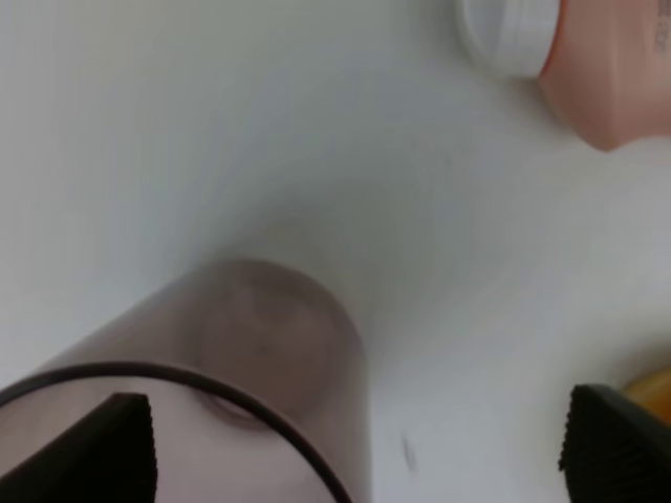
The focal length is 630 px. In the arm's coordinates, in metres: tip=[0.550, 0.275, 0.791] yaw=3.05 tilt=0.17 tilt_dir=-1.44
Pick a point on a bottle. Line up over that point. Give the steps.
Bottle: pixel (598, 55)
Spot straight below the gripper: (360, 301)
Offset right in the picture ≈ 0.052 m
Offset up in the picture ≈ 0.067 m
Picture right, in the arm's axes = (cos(yaw), sin(yaw)) = (cos(3.05), sin(3.05)) = (-0.996, 0.091)
Picture up, in the arm's axes = (-sin(yaw), cos(yaw)) = (-0.091, -0.996)
Move = offset right · picture right + offset up · picture up = 0.052 · (-0.996, 0.091) + 0.067 · (-0.091, -0.996) = (-0.058, -0.062) m
New position = tip + move = (0.550, 0.275) + (-0.058, -0.062) = (0.492, 0.213) m
Distance to move = √((-0.058)² + (-0.062)²) = 0.085 m
Lined up to begin with (within 0.02 m)? 0.085 ≥ 0.02, so no
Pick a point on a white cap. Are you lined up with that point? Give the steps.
White cap: pixel (509, 34)
Spot straight below the gripper: (360, 301)
Offset right in the picture ≈ 0.035 m
Offset up in the picture ≈ 0.072 m
Picture right, in the arm's axes = (cos(yaw), sin(yaw)) = (cos(3.05), sin(3.05)) = (-0.996, 0.091)
Picture up, in the arm's axes = (-sin(yaw), cos(yaw)) = (-0.091, -0.996)
Move = offset right · picture right + offset up · picture up = 0.035 · (-0.996, 0.091) + 0.072 · (-0.091, -0.996) = (-0.041, -0.069) m
New position = tip + move = (0.550, 0.275) + (-0.041, -0.069) = (0.509, 0.206) m
Distance to move = √((-0.041)² + (-0.069)²) = 0.080 m
Lined up (within 0.02 m)? 0.080 ≥ 0.02, so no
